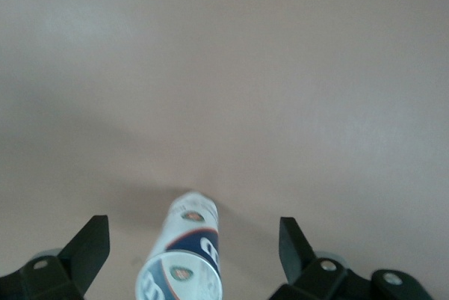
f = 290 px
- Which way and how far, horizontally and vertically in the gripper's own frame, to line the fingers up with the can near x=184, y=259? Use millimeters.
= left by 13 and down by 61
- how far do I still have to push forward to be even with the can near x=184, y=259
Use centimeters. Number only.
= 7.8
